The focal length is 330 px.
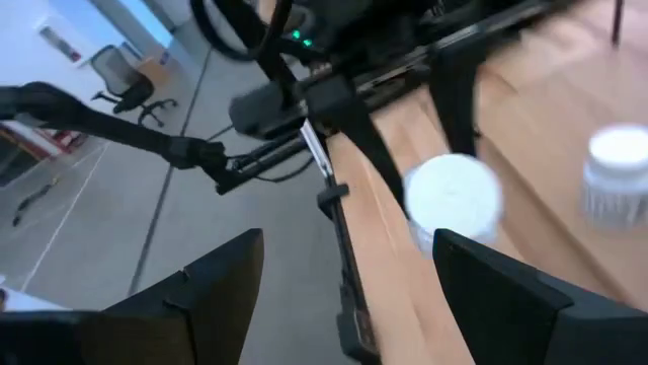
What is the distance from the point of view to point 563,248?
1.176 feet

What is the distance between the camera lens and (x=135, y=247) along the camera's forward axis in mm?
2562

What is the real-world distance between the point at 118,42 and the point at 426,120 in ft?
18.325

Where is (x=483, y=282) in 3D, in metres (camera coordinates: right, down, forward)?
(0.039, 0.023, 0.080)

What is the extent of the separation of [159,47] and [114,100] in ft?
4.559

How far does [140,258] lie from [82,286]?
2.100ft

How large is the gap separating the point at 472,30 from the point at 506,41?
0.554m

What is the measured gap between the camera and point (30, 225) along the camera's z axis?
13.706ft

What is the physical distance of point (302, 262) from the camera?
166.7cm

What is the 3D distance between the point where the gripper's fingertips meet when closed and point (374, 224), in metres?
0.406

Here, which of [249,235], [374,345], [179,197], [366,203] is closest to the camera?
[249,235]

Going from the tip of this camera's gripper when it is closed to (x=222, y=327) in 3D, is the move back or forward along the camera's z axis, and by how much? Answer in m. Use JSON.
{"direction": "back", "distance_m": 0.036}

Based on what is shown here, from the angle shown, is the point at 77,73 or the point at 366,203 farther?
the point at 77,73

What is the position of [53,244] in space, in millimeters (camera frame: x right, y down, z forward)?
(-2808, 609, 3418)

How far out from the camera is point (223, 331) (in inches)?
2.91

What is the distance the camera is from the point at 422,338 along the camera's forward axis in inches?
14.78

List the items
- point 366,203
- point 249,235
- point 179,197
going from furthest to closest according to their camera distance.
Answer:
1. point 179,197
2. point 366,203
3. point 249,235

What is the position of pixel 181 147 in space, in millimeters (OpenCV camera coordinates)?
(-295, -82, 692)

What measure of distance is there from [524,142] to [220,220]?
2087 mm

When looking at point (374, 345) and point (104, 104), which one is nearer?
point (374, 345)

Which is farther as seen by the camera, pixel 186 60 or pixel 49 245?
pixel 186 60

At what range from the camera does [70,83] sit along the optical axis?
4499 millimetres

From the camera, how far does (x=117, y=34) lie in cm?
474.0

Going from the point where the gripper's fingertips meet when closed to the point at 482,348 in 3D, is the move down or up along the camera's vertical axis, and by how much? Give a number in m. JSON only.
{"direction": "down", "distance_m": 0.022}

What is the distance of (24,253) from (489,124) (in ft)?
16.098

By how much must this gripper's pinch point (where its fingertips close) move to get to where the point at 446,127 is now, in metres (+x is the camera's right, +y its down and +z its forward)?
(0.060, -0.052, 0.078)

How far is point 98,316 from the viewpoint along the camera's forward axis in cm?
3.8
